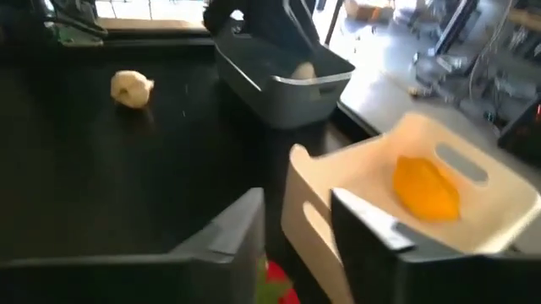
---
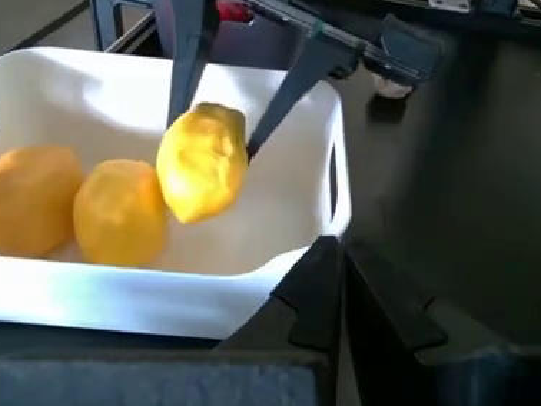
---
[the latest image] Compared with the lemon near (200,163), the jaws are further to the right in the image.
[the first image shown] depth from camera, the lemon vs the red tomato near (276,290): farther
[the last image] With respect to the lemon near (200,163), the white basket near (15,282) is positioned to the left in the frame.
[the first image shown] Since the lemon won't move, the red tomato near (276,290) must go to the right in the image to meet it.
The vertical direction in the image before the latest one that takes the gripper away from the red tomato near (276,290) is up.
